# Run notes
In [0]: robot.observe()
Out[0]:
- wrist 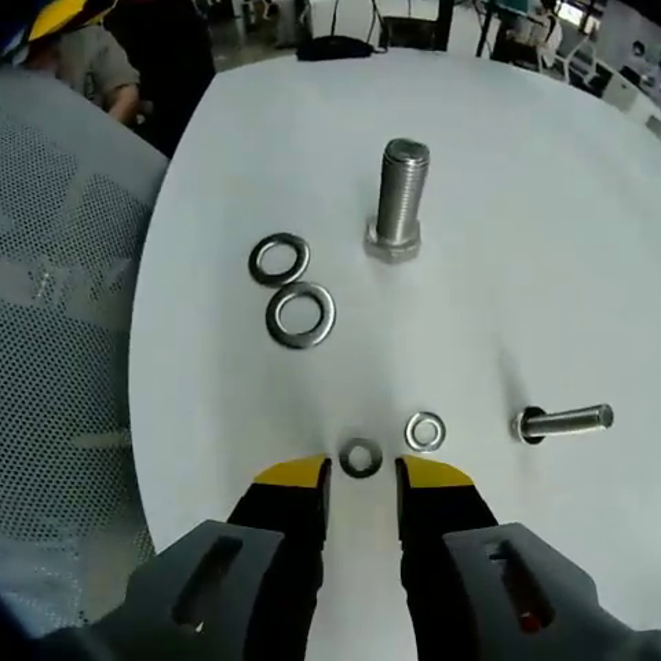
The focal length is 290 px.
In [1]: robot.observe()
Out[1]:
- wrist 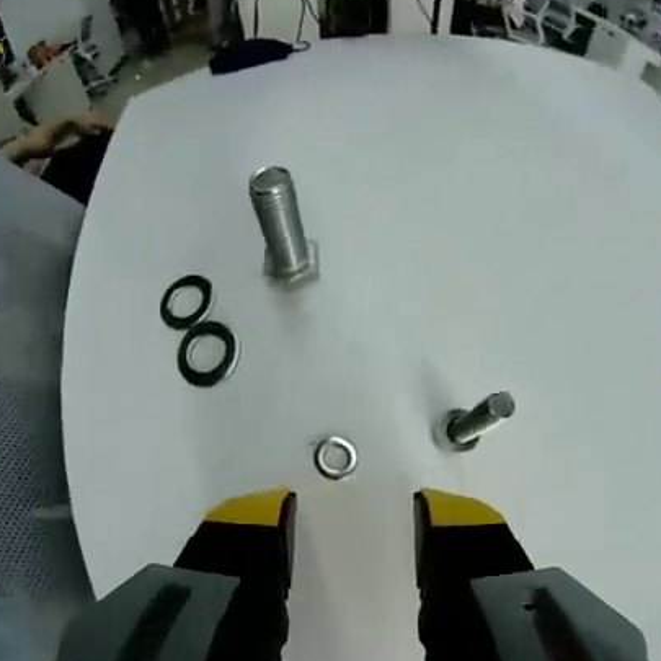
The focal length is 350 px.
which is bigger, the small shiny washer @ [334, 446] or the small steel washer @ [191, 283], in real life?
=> small steel washer
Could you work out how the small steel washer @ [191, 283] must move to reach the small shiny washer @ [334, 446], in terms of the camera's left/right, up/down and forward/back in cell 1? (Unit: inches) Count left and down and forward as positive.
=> (-3.3, +3.2, -1.6)
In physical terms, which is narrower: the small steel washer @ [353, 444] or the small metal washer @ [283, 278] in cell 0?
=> small steel washer
